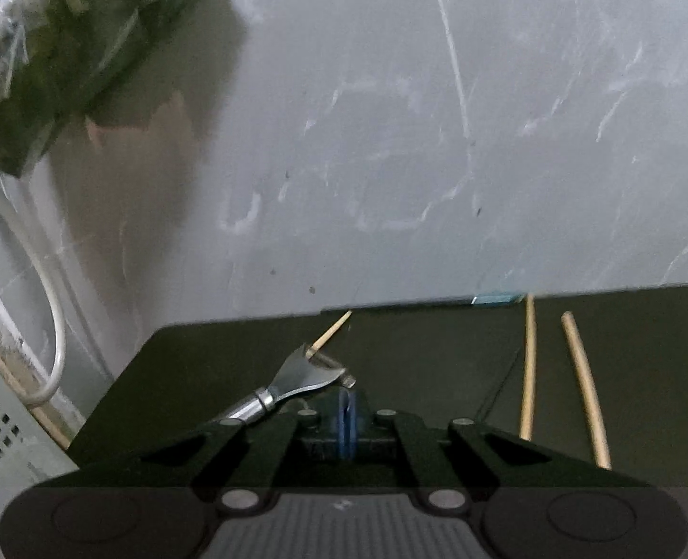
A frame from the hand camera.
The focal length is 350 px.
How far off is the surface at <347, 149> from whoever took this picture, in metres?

0.259

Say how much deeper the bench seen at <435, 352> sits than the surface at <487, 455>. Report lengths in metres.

0.192

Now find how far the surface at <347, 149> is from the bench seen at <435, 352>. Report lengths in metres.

0.168

